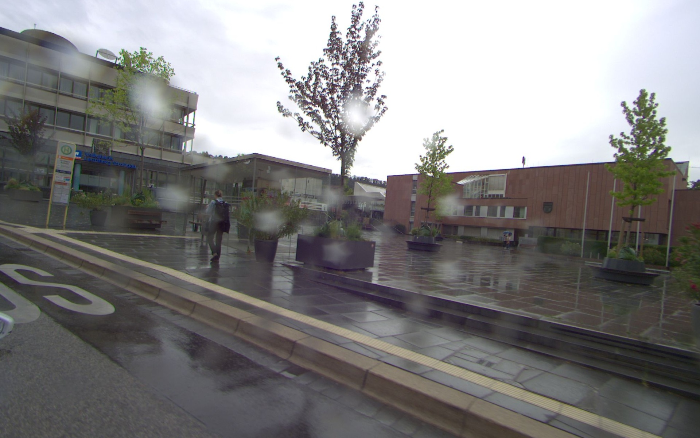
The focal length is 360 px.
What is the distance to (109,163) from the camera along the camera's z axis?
1444 inches

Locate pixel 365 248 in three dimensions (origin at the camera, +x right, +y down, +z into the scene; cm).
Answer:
(35, 48, 928)

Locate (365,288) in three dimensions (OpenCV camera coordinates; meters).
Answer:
(0.29, 1.22, 7.61)

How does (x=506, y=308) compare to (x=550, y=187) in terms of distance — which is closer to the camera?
(x=506, y=308)

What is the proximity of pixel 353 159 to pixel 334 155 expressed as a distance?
21.2 inches

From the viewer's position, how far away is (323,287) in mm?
7732

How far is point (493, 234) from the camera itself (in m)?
55.3

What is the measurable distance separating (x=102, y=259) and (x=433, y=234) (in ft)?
56.3

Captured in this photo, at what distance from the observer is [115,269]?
6968mm

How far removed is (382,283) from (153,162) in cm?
4387

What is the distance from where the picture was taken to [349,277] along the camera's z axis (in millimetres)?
8665

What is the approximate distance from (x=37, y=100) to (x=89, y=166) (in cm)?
795

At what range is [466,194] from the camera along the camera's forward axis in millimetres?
65784

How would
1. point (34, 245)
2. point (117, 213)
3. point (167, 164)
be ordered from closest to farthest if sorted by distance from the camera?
1. point (34, 245)
2. point (117, 213)
3. point (167, 164)

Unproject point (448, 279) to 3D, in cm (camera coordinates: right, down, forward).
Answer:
(257, 128, 950)

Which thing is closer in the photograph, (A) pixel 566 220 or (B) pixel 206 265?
(B) pixel 206 265

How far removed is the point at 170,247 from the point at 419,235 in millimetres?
14324

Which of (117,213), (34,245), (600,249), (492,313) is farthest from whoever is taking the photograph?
(600,249)

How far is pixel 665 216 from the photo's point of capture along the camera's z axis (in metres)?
33.0

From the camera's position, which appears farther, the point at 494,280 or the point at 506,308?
the point at 494,280

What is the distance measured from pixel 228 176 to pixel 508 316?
12.0m

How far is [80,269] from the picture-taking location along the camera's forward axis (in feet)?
24.4

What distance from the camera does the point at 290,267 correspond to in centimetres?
898
